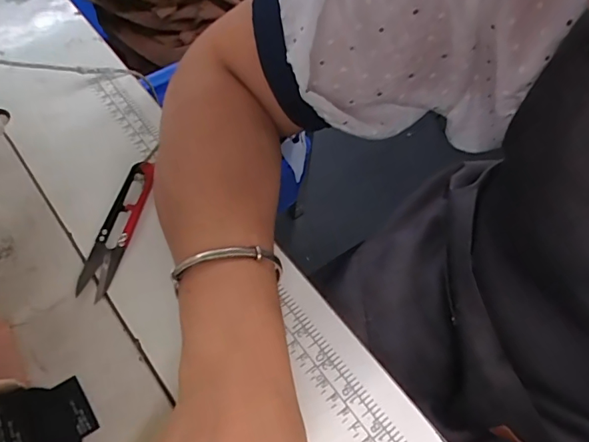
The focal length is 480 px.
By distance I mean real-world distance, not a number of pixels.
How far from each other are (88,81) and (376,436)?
0.347 m

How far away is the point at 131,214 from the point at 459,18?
24.3 cm

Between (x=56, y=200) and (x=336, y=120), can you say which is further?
(x=56, y=200)

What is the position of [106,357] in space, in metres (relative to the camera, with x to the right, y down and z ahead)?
(-0.115, 0.084, 0.295)

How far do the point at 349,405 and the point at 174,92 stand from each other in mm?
231

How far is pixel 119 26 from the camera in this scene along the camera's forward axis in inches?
23.53

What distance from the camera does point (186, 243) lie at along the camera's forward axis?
0.273m

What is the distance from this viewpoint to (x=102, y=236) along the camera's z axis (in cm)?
33.2

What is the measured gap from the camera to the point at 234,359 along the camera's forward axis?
0.782 ft

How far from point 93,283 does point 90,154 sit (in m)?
0.106

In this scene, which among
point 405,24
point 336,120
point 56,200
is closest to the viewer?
point 405,24

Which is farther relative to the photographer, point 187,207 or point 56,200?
point 56,200

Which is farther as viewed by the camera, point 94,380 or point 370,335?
point 370,335

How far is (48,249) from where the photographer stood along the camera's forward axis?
0.330 metres

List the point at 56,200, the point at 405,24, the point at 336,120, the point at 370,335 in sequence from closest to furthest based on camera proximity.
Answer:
the point at 405,24, the point at 336,120, the point at 56,200, the point at 370,335

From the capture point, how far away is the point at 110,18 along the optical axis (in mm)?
596

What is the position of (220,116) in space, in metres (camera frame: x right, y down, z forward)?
(-0.048, -0.068, 0.313)

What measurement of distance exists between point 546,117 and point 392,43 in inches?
3.91

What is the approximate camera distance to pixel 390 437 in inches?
10.97

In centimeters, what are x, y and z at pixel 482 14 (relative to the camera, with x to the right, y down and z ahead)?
(9.6, -10.5, 24.6)

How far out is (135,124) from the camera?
1.282 feet

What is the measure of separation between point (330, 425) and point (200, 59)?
0.804ft

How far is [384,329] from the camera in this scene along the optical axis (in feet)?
1.548
